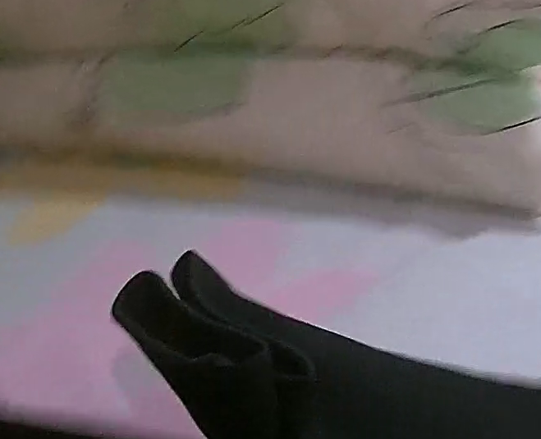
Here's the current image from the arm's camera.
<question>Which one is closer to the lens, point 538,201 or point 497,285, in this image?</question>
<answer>Point 497,285</answer>
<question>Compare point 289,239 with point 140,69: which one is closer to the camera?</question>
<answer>Point 289,239</answer>
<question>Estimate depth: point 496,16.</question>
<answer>Roughly 47.3 centimeters</answer>
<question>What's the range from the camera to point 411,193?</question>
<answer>Roughly 53.8 centimeters</answer>
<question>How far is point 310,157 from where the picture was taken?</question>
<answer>Roughly 54.1 centimeters</answer>
